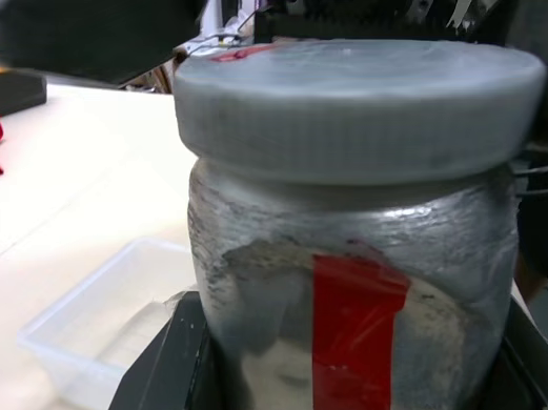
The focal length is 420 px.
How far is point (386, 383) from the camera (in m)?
0.060
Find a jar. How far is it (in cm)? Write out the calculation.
Pixel: (354, 346)
Endpoints: (196, 272), (511, 272)
Apparent size = 511 - 196 = 315 px
True size ≈ 4.7 cm
Depth = focal length × true size / apparent size = 420 × 4.7 / 315 = 6.3 cm
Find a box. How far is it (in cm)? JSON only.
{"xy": [92, 335], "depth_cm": 25.4}
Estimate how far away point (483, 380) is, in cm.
6.6
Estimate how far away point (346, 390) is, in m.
0.062
